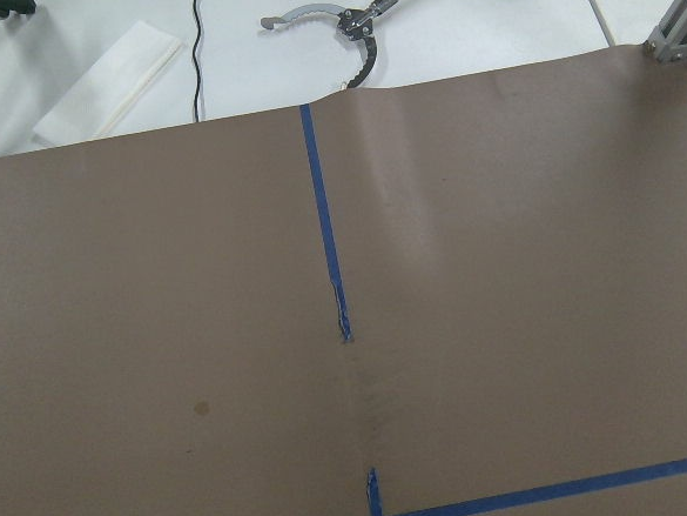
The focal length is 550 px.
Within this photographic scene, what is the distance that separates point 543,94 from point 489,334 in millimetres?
259

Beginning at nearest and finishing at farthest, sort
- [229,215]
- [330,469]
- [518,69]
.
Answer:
1. [330,469]
2. [229,215]
3. [518,69]

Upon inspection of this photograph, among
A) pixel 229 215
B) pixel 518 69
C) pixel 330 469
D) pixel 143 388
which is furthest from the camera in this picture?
pixel 518 69

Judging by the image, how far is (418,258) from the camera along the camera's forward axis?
502mm

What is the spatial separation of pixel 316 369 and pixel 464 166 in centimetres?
24.1

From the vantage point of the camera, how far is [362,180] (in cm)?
53.3

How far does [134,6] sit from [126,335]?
51.5cm

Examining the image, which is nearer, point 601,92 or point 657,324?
point 657,324

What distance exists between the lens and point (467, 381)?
0.460 meters

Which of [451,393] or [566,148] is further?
[566,148]

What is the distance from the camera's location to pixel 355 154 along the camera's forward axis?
1.786 ft

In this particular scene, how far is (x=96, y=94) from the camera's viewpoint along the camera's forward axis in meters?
0.703

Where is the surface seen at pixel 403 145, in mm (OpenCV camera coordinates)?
(60, -113, 545)

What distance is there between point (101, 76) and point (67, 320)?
0.368 metres

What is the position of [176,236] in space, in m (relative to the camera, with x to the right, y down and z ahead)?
(-0.160, -0.020, 0.524)

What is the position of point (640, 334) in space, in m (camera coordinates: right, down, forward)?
(0.254, 0.065, 0.466)

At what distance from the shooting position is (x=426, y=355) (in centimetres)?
47.0

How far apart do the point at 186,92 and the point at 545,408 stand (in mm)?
563

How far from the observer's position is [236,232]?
0.522m

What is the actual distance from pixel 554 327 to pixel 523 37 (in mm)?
431

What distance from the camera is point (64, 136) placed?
68.1 cm

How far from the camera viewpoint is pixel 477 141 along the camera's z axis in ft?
1.777

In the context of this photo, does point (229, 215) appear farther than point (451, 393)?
Yes
